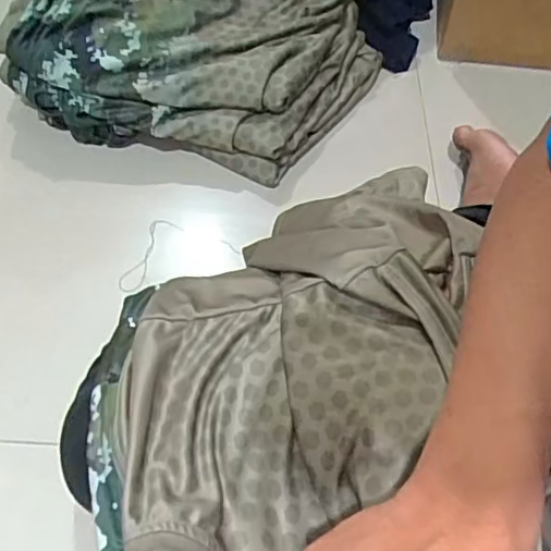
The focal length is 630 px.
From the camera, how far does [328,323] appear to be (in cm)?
42.2

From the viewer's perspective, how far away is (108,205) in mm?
698

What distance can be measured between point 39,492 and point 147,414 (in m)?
0.189

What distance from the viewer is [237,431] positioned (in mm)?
419

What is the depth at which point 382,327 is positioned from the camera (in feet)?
1.361

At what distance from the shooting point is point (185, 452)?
0.404 metres

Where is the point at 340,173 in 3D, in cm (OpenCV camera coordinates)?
(8.0, -12.7, 77.7)

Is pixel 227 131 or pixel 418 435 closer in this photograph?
pixel 418 435

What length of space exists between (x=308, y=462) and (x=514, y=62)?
0.690 m

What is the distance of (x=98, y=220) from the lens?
68.7 cm

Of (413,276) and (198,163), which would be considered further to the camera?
(198,163)

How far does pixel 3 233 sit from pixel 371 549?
552mm

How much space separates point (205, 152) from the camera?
0.735 metres

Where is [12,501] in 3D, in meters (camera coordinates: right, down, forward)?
(-0.223, 0.190, 0.538)

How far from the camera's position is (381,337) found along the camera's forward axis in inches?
16.12

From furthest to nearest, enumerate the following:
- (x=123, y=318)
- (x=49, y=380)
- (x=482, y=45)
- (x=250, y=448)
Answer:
(x=482, y=45) → (x=49, y=380) → (x=123, y=318) → (x=250, y=448)

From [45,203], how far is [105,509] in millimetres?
392

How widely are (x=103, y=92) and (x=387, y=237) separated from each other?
1.285 feet

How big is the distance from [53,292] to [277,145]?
0.289 meters

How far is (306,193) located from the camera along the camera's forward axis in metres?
0.744

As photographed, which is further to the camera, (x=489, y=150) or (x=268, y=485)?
(x=489, y=150)

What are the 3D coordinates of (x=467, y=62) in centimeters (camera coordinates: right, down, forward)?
(26.5, -29.4, 85.6)

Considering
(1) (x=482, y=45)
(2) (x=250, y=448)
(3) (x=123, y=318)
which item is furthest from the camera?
(1) (x=482, y=45)
